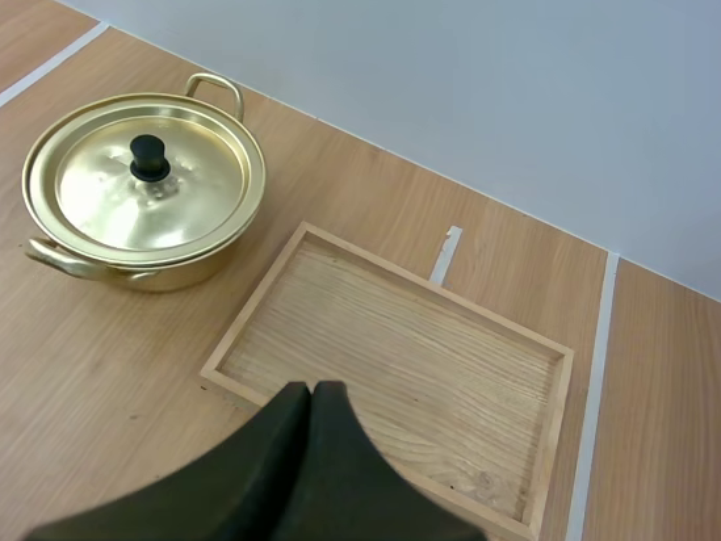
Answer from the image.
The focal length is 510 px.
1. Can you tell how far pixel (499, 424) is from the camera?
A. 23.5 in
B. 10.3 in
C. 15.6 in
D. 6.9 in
C
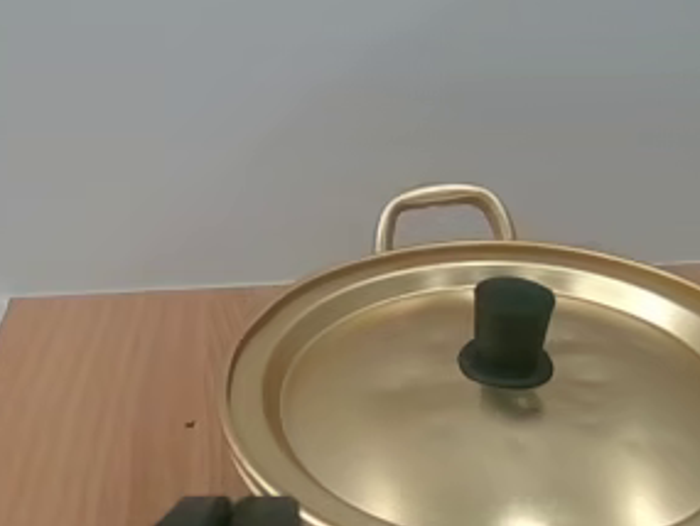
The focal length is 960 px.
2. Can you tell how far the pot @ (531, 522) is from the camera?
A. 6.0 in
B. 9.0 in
B
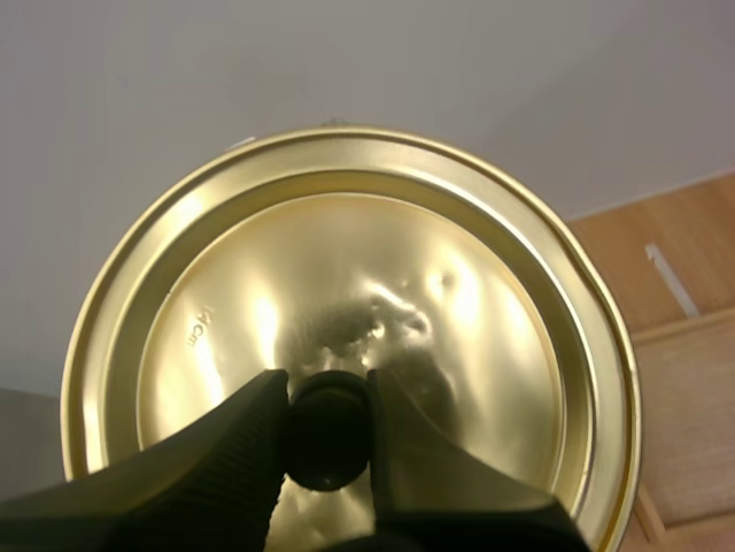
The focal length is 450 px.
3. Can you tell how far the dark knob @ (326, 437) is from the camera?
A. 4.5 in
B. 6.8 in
A
